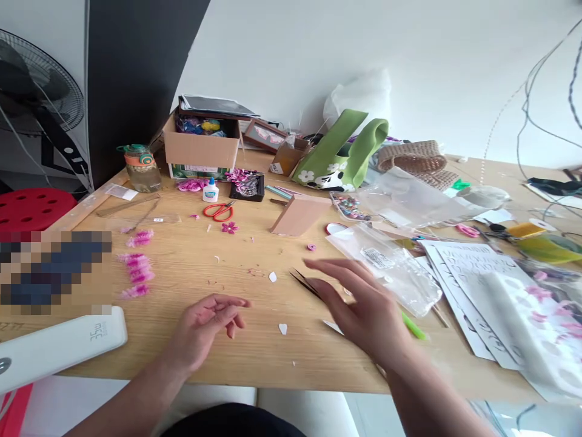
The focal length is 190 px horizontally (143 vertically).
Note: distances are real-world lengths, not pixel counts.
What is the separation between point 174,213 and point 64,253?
0.236m

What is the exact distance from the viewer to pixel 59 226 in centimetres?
27.2

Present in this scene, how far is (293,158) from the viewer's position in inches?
26.77

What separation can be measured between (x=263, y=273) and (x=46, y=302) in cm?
39.5

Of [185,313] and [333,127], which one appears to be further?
[333,127]

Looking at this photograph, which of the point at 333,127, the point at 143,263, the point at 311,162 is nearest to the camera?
the point at 143,263

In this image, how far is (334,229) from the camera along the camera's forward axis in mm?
566

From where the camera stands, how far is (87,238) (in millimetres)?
274

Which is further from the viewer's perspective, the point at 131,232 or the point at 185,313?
the point at 131,232

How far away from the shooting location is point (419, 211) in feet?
2.459

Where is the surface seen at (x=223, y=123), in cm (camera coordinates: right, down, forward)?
(-21.3, -40.8, 57.2)

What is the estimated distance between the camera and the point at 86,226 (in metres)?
0.302

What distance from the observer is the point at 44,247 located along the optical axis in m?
0.213

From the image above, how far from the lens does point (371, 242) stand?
0.559 meters

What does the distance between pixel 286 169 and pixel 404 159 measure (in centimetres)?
47.6

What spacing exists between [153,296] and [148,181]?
1.217 feet

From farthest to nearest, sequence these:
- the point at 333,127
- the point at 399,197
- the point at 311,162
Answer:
the point at 399,197 > the point at 311,162 > the point at 333,127

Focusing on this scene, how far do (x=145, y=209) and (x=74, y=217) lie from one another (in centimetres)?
14.9

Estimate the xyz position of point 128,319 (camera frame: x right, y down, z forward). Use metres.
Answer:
(-0.249, 0.213, 0.238)

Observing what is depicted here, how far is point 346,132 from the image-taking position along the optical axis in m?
0.502

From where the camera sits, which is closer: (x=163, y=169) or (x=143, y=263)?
(x=143, y=263)

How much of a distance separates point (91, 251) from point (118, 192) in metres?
0.216

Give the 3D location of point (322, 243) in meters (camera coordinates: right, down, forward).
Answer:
(0.070, 0.082, 0.517)
